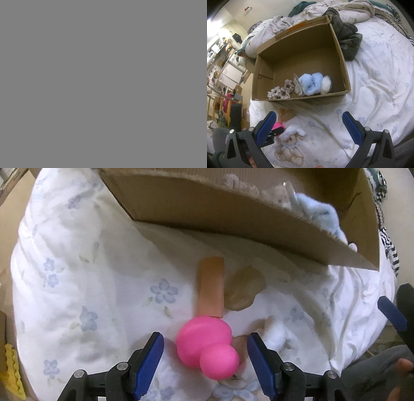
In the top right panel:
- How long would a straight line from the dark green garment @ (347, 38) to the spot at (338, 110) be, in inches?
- About 9.4 inches.
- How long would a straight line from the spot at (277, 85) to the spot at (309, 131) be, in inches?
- About 8.4 inches.
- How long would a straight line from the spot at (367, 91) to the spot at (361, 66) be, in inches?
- About 3.7 inches.
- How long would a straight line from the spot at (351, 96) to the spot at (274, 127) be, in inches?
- About 9.6 inches.
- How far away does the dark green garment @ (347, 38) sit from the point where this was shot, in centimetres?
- 21.2 centimetres.
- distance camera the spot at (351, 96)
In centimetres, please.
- Estimated at 19.2 centimetres.
